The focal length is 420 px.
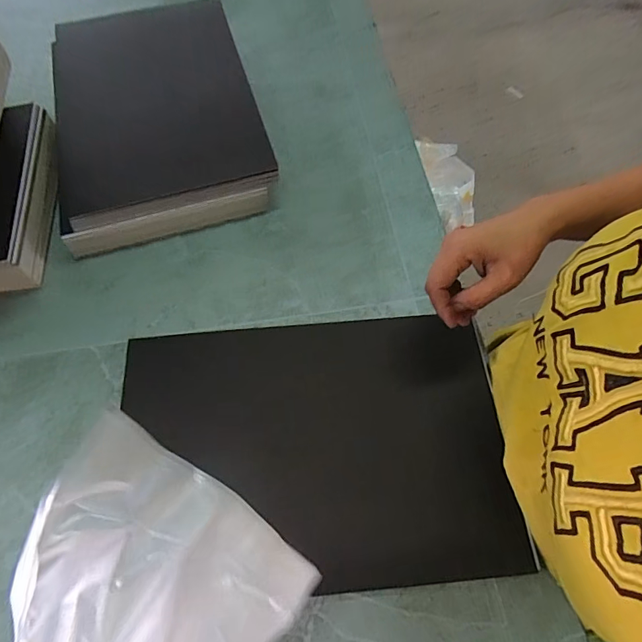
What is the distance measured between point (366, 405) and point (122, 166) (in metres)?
0.70

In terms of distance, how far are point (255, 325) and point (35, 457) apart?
0.26 metres

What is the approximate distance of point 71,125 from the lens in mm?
740

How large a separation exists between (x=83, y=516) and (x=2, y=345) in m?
0.38

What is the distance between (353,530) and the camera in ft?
1.23

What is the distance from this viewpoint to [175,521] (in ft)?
0.77

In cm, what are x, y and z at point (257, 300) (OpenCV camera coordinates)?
(-7.6, -2.5, 50.4)

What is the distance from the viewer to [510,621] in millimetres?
367

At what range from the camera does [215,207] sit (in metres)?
0.53

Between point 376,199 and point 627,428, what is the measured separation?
1.419 feet

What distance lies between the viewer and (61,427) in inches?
17.38

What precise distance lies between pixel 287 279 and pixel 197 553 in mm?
332

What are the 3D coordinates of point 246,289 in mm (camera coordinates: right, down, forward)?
(-90, -38, 511)

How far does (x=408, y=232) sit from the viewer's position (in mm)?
547

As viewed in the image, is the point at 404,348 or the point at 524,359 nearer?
the point at 524,359

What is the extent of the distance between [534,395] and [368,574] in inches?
8.08

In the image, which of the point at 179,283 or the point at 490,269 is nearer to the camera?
the point at 490,269

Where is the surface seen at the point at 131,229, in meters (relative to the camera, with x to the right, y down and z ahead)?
(-0.232, -0.112, 0.517)

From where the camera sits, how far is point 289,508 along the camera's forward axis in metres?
0.38

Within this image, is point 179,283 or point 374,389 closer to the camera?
point 374,389

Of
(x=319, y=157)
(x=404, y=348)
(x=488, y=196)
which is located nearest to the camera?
(x=404, y=348)

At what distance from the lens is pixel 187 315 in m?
0.49

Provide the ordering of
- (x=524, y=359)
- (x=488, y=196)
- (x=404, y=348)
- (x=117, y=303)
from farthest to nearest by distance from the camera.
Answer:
(x=488, y=196) → (x=117, y=303) → (x=404, y=348) → (x=524, y=359)
